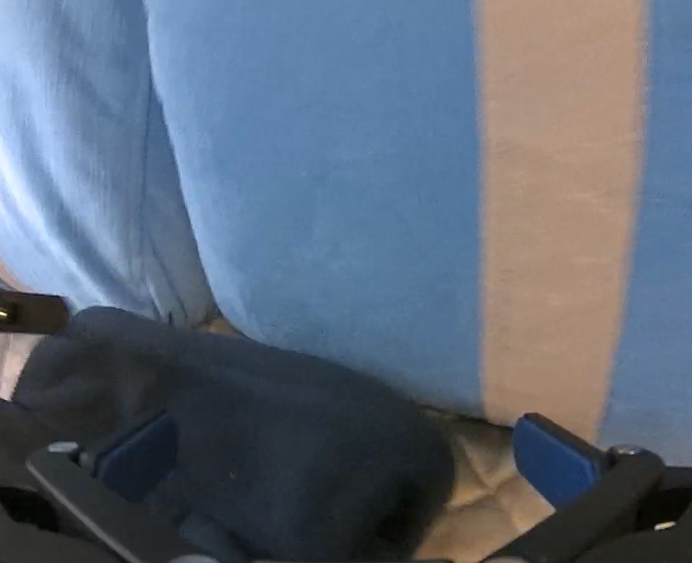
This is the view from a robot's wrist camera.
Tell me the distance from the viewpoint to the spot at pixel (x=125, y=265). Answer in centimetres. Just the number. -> 26.5
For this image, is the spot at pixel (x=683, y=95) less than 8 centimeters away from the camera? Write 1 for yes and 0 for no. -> 0
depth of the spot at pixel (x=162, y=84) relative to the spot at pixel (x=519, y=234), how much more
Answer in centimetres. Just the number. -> 6.5
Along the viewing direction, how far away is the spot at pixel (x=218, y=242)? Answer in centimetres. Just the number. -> 23.2
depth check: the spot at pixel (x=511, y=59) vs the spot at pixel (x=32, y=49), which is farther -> spot at pixel (x=32, y=49)
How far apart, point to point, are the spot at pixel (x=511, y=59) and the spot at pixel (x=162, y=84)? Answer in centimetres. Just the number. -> 15.2
